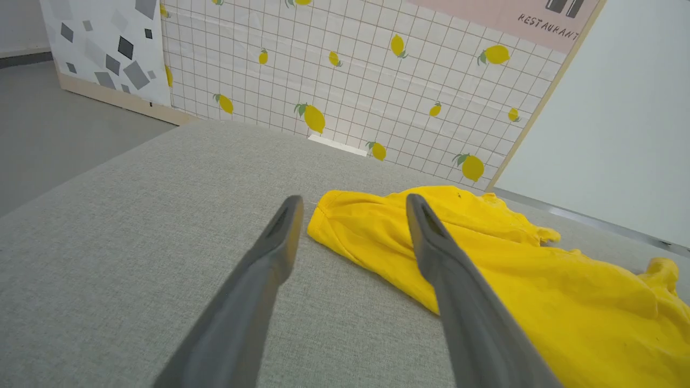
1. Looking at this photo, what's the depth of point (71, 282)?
about 17.5 centimetres
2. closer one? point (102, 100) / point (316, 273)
point (316, 273)
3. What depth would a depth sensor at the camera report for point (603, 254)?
about 35.3 centimetres
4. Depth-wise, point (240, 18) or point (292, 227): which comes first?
point (292, 227)
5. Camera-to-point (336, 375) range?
about 16.5 centimetres
